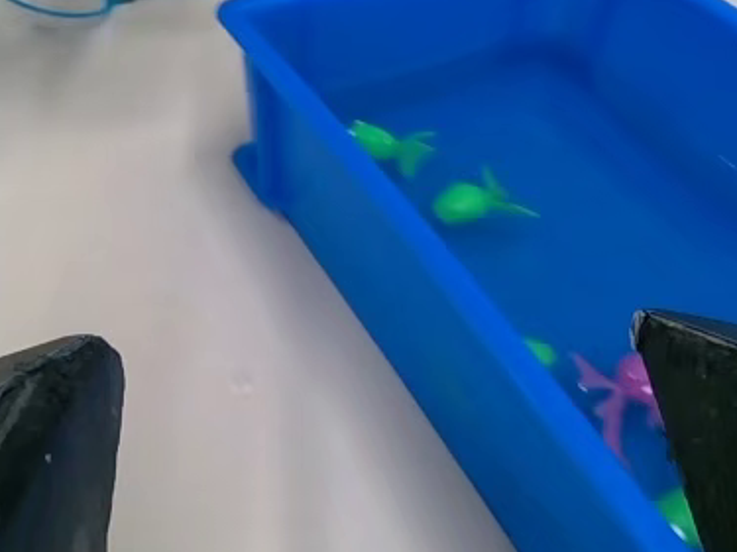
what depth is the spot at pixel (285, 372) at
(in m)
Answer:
0.279 metres.
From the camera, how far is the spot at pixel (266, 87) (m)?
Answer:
0.281 metres.
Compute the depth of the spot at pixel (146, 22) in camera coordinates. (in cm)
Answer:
42.2 centimetres.
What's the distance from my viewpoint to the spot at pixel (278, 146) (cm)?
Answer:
29.7 centimetres.
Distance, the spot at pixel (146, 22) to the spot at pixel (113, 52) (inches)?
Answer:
1.2 inches.
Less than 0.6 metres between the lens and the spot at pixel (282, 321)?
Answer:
Yes.
